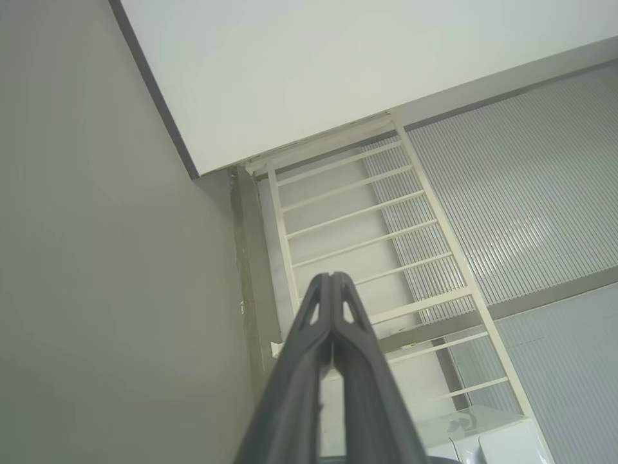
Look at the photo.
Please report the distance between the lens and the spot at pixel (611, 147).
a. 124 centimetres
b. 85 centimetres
a.
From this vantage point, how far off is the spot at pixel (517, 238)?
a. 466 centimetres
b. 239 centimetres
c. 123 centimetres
c.
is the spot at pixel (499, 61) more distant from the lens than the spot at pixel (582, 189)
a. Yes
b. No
b.
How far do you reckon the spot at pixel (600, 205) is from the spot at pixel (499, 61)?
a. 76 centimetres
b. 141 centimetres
a.
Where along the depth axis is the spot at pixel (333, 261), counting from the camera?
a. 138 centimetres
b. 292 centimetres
a.
